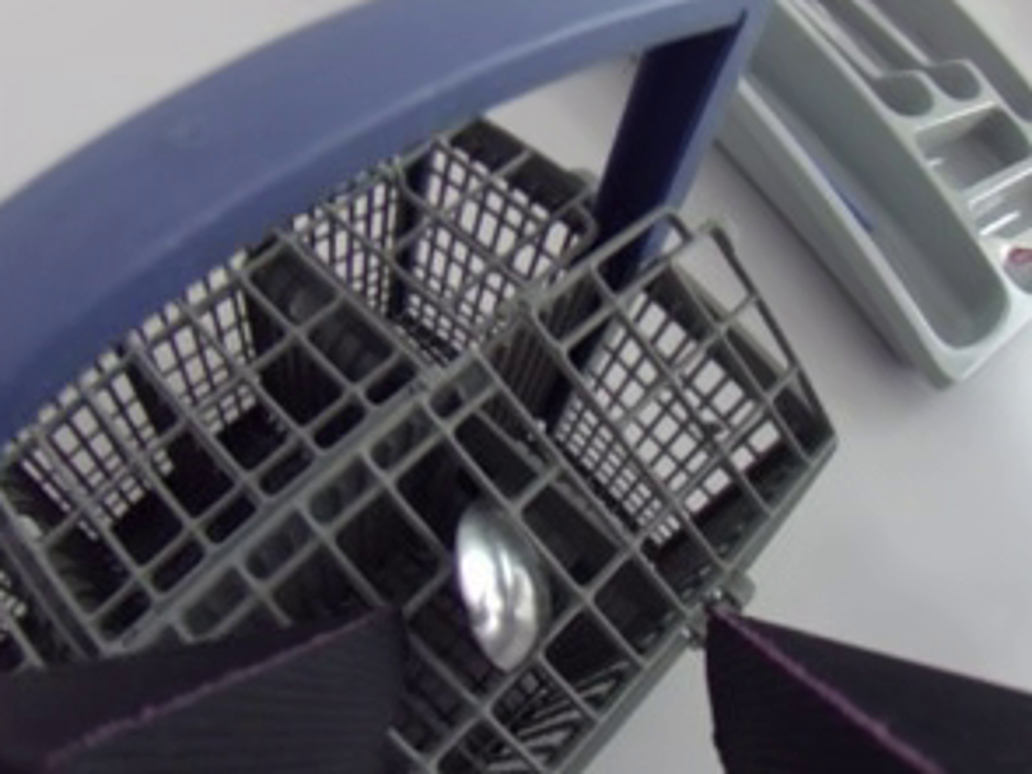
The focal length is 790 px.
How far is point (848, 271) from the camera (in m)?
0.362
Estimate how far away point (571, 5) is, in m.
0.084
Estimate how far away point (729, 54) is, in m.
0.127
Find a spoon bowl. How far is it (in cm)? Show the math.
Location: (498, 583)
Edge pixels: (474, 502), (527, 661)
Apparent span = sqrt((527 - 474)^2 + (661 - 502)^2) = 168 px
Physical span ≈ 3.1 cm
Distance = focal length * physical span / apparent span = 790 * 3.1 / 168 = 14.6 cm
